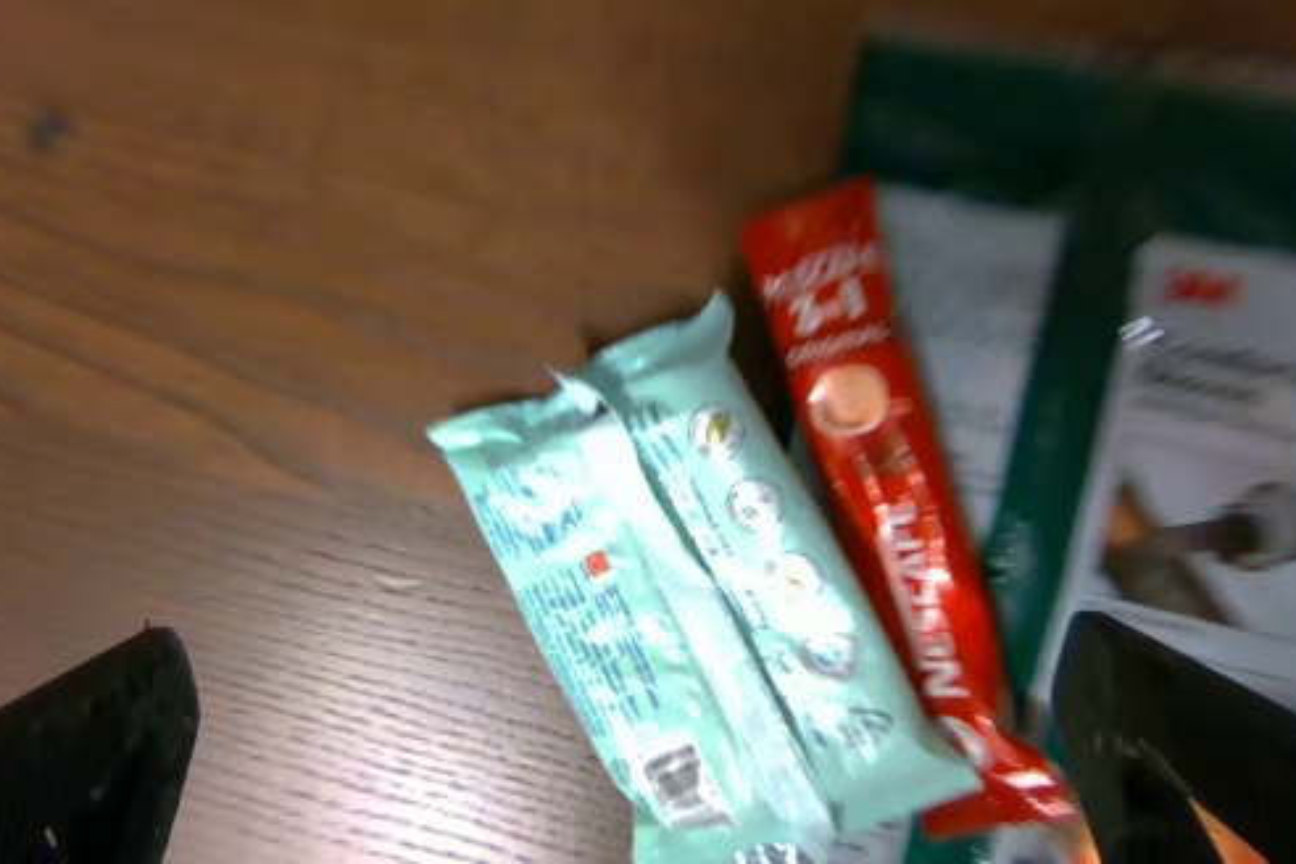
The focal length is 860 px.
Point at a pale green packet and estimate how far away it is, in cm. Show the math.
Location: (889, 770)
Edge pixels: (643, 332), (894, 814)
Span in the image = sqrt((894 - 643)^2 + (814 - 332)^2) = 543 px
Actual span: about 12.7 cm
Distance = focal length * actual span / span in the image = 860 * 12.7 / 543 = 20.1 cm
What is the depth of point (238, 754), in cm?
24.0
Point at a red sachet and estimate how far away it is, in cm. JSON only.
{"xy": [812, 243], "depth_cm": 20.6}
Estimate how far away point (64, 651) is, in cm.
24.6
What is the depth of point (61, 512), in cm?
24.6
